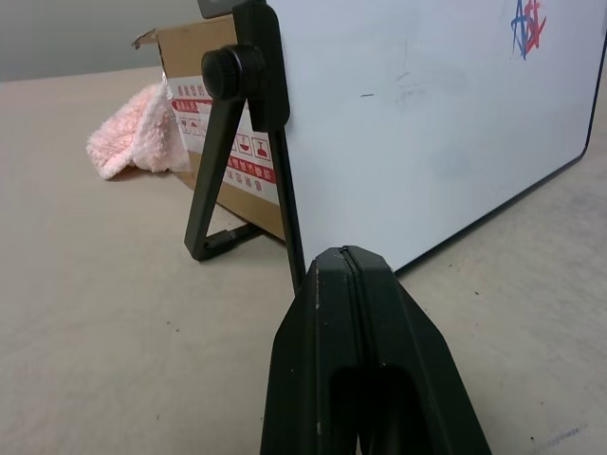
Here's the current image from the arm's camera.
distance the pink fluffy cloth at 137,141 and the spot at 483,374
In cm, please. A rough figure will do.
around 26 cm
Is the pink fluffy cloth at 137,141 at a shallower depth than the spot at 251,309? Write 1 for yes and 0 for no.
0
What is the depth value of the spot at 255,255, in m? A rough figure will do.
around 0.20 m
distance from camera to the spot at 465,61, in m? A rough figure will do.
around 0.16 m
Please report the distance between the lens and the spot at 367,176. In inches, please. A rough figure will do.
around 6 in
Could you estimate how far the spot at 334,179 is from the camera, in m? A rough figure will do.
around 0.14 m
